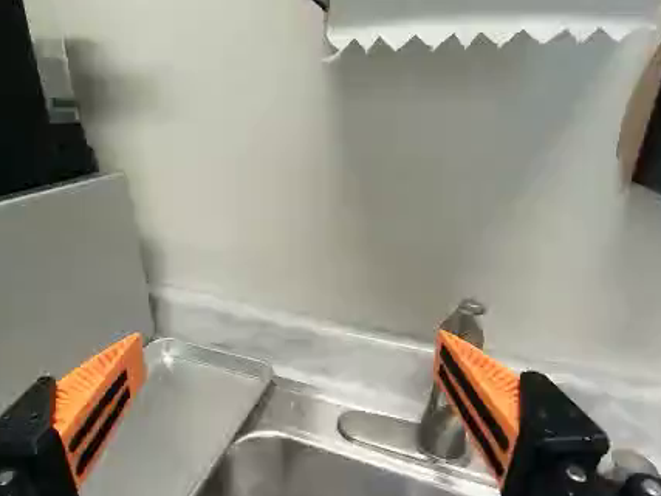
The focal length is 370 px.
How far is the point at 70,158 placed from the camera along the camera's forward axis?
46.7 cm

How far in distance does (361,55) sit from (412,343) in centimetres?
39.3

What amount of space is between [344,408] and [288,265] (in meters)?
0.23

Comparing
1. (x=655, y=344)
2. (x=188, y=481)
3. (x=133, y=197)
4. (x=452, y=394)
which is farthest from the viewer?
(x=133, y=197)

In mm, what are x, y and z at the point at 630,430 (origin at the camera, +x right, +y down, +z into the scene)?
(377, 231, 503)

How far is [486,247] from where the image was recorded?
1.650 feet

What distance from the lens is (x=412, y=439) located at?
1.640ft

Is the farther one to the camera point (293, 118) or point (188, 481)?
point (293, 118)

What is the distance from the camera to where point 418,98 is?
463mm

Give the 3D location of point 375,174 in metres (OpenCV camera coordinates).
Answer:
(0.057, -0.096, 0.506)

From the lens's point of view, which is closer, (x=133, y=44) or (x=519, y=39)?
(x=519, y=39)

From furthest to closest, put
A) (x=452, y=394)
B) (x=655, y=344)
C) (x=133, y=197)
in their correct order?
(x=133, y=197) → (x=655, y=344) → (x=452, y=394)

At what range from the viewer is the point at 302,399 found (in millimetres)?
562

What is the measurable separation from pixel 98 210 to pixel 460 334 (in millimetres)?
483

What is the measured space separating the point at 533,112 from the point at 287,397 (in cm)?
49.1

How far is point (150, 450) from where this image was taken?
0.45m

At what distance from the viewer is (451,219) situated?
502 millimetres

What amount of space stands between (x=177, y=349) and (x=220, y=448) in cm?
23.9

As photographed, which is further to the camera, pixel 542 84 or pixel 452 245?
pixel 452 245

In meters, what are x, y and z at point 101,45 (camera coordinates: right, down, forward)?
(-0.350, -0.309, 0.539)

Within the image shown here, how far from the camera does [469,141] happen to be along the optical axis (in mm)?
466

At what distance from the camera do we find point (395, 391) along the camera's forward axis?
57.8 cm

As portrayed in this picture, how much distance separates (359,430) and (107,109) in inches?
24.69
